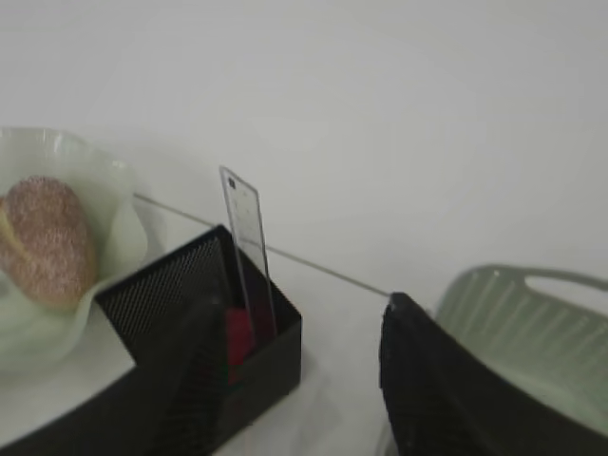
Would the surface at <413, 329> be farther from the viewpoint than the surface at <80, 326>? Answer in JSON. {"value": false}
Which is the closer of the two, the surface at <566, 62> or the surface at <484, 221>? Answer in JSON. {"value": "surface at <484, 221>"}
In this picture, how far from the camera is the surface at <267, 114> in meters? No need to be exact. Answer in JSON. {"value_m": 0.46}
what's the real distance the surface at <80, 326> to the surface at <413, 329>
Answer in meters. No need to be exact. Answer in JSON. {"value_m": 0.24}
Quick one: depth of the surface at <112, 399> in meters? No need to be exact. Answer in JSON. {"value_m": 0.07}
What's the depth to the surface at <303, 314> in meters? No need to be exact. Answer in JSON. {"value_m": 0.33}
